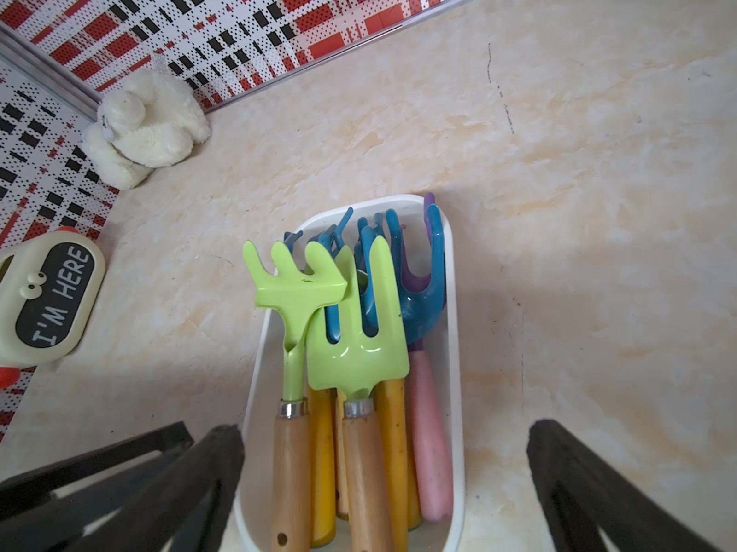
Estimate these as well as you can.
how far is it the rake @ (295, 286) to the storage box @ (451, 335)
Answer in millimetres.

approx. 112 millimetres

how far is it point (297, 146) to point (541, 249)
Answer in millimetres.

approx. 365 millimetres

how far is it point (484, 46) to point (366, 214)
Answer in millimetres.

approx. 282 millimetres

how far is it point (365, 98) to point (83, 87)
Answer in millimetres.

approx. 655 millimetres

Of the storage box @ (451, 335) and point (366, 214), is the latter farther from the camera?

yes

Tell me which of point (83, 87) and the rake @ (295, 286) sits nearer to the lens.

the rake @ (295, 286)

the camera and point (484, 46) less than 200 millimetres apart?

no

